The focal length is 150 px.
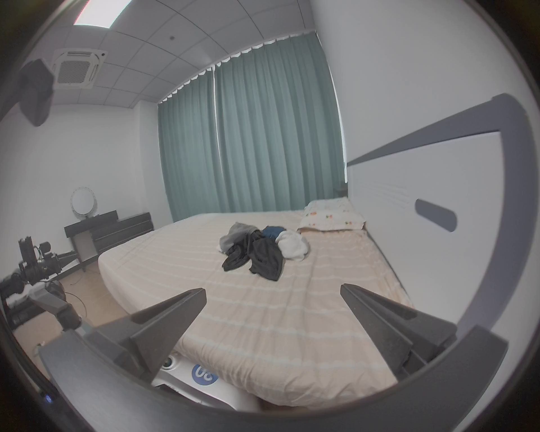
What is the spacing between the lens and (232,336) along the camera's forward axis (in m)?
0.301

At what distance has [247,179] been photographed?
79.64 inches

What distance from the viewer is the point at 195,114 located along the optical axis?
2.005 metres

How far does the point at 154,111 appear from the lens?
2187 mm

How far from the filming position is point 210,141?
2.042 meters

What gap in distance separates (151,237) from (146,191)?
183.7 centimetres

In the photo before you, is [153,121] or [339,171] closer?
[339,171]

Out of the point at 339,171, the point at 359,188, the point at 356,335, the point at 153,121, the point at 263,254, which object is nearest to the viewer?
the point at 356,335

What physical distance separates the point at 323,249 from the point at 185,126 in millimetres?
2885

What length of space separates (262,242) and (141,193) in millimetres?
3028

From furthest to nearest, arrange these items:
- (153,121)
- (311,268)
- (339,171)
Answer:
(153,121)
(339,171)
(311,268)

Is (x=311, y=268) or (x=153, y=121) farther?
(x=153, y=121)

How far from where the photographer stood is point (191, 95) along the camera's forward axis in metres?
1.924

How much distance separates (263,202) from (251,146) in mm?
783

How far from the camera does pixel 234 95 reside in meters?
1.712

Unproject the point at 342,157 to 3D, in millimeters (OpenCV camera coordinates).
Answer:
(874, -699, 1557)

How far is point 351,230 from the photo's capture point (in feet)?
2.646

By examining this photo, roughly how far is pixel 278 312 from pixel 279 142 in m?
1.828

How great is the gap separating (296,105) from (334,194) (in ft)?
4.008

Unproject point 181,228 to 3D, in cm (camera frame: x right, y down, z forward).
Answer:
(-91.4, 12.7, 137.6)

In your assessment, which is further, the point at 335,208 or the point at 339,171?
the point at 339,171

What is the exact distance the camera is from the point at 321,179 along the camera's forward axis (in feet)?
5.679

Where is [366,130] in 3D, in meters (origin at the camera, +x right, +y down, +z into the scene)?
(0.531, -0.469, 0.633)
